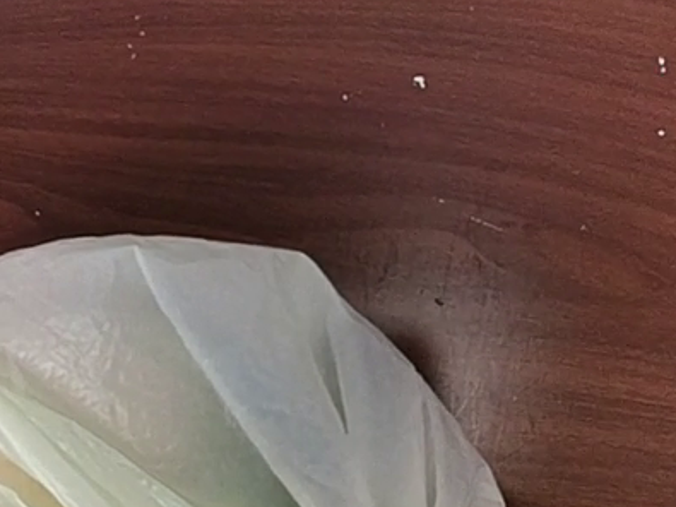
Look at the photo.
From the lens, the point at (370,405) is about 13.8 centimetres away.
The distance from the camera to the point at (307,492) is 12.0 centimetres.
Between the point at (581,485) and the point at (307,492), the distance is 12.6 centimetres.
